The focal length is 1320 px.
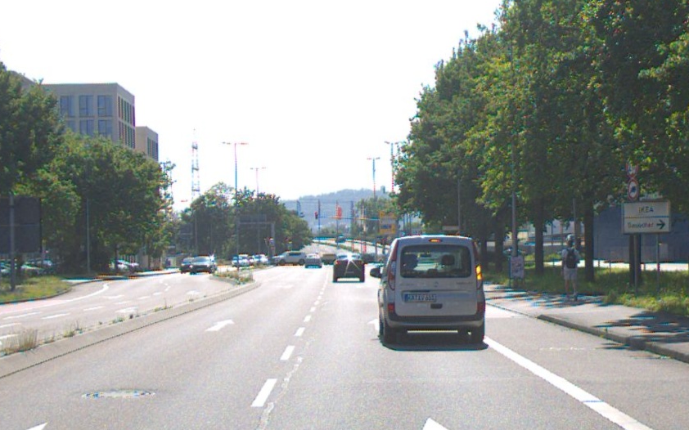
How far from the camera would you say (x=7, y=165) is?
2671 inches

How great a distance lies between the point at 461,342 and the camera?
73.7 feet

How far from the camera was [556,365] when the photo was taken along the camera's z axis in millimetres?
17554

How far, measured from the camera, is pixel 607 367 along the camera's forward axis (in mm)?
17084

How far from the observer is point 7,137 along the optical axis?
68.2 meters

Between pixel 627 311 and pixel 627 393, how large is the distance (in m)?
16.0

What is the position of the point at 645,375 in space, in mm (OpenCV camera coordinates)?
(3622, 1850, 15650)

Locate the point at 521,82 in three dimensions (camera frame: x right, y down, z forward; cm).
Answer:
(671, -479, 4989)

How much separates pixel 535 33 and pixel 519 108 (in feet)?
11.3

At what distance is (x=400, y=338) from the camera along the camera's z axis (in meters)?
24.1

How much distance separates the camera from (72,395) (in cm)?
1469

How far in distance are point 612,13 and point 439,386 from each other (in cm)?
1893

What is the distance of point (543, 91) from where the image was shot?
5038cm

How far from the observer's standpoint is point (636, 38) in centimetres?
2923

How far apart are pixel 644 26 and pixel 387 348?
1308cm

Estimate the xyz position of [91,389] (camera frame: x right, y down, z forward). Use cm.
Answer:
(-285, 189, 1527)

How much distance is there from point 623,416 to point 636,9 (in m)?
20.1

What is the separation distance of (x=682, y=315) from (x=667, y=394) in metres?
13.4
